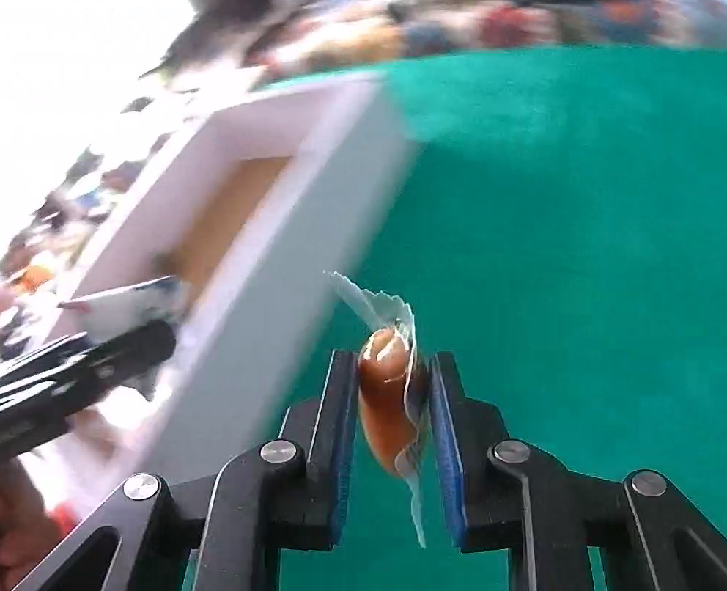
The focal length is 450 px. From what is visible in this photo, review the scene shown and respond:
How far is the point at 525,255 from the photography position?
345mm

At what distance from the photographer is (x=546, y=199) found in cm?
36.5

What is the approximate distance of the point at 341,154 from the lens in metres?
0.404

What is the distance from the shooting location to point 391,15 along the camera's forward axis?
0.914 metres

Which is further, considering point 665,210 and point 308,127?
point 308,127

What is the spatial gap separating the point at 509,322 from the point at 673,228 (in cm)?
15.4

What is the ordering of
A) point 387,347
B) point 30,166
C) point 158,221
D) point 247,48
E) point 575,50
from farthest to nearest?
point 30,166, point 247,48, point 158,221, point 575,50, point 387,347

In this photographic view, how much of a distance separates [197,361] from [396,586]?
207 mm

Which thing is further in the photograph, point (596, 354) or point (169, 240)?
point (169, 240)

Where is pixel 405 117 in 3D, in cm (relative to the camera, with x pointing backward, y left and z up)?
(-52.7, -5.1, 21.9)

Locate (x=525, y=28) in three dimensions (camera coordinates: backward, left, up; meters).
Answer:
(-0.716, -0.307, 0.506)

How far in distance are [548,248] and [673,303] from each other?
0.112 metres

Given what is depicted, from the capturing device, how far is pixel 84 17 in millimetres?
1289

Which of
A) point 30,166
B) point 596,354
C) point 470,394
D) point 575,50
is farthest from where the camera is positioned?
point 30,166

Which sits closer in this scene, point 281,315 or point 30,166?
point 281,315

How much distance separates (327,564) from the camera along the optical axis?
27.7 centimetres

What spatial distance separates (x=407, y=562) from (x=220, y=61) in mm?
1448

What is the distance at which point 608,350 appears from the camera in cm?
27.3

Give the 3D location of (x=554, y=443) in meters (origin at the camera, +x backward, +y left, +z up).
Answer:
(-0.259, -0.119, -0.096)

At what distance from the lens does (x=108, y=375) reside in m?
0.174

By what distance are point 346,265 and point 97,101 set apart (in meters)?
1.676

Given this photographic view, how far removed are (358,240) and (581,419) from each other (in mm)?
269

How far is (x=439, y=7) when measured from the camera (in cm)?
85.8
